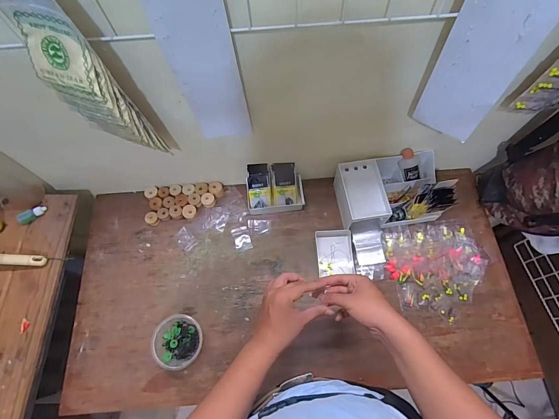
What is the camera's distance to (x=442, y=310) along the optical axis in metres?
0.698

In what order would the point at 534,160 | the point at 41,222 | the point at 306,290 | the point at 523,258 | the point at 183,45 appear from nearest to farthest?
the point at 183,45
the point at 306,290
the point at 534,160
the point at 41,222
the point at 523,258

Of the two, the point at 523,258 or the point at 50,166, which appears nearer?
the point at 50,166

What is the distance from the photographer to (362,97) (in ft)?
1.968

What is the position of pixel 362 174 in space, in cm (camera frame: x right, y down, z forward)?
(19.2, -8.2, 73.5)

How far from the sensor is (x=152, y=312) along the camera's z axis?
0.715 m

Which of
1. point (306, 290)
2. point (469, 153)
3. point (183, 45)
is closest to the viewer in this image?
point (183, 45)

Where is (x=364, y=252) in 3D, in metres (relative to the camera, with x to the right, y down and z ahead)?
(0.201, 0.101, 0.751)

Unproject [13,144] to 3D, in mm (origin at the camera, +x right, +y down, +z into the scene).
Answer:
(-558, -136, 662)

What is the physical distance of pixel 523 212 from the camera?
66.5 cm

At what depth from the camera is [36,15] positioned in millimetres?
369

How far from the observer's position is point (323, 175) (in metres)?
0.795

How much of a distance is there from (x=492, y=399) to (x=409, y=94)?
49.37 inches

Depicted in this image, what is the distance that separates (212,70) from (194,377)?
0.605m

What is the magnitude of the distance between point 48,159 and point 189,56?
51.7 centimetres

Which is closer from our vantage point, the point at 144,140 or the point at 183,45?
the point at 183,45

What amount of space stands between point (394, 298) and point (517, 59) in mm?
511

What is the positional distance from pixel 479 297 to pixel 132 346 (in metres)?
0.776

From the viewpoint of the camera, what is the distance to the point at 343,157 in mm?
752

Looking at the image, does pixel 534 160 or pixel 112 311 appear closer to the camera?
pixel 534 160

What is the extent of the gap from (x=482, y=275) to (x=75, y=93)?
852 mm

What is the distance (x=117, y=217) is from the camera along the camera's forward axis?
80.5 cm

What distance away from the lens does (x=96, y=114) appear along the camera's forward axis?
0.471 meters
